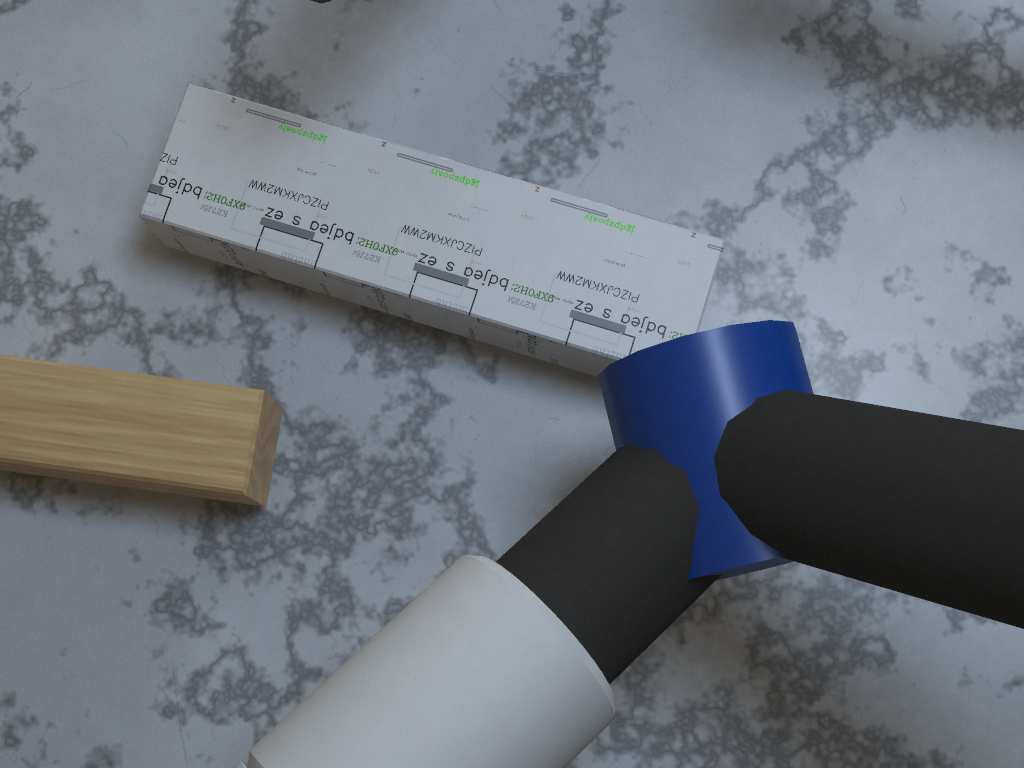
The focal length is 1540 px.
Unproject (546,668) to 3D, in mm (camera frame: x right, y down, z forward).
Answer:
(8, 70, 377)

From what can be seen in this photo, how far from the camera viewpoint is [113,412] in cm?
49.0

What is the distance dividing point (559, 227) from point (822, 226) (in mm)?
98

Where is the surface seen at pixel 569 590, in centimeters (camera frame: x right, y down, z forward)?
(1.5, 5.2, 39.0)

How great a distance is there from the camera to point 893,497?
0.351 metres

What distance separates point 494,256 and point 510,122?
70mm

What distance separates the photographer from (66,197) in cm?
54.1

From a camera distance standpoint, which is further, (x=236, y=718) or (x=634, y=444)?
(x=236, y=718)

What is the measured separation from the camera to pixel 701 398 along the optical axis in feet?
1.320

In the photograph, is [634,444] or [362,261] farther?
[362,261]

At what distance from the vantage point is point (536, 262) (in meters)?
0.491

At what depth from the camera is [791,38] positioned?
0.542 meters

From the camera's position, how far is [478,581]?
15.31 inches

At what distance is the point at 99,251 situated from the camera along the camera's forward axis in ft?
1.761

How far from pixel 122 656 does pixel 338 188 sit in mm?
170

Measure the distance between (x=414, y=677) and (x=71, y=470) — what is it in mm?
167

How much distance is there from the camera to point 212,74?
548 millimetres

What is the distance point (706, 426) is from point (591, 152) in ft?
0.544

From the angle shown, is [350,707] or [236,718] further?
[236,718]

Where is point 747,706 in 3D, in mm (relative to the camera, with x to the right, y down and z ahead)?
(76, 105, 500)

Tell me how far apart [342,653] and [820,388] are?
182 millimetres

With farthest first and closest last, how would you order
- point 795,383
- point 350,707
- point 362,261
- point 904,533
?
1. point 362,261
2. point 795,383
3. point 350,707
4. point 904,533

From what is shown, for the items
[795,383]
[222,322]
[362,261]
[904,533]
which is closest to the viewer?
[904,533]
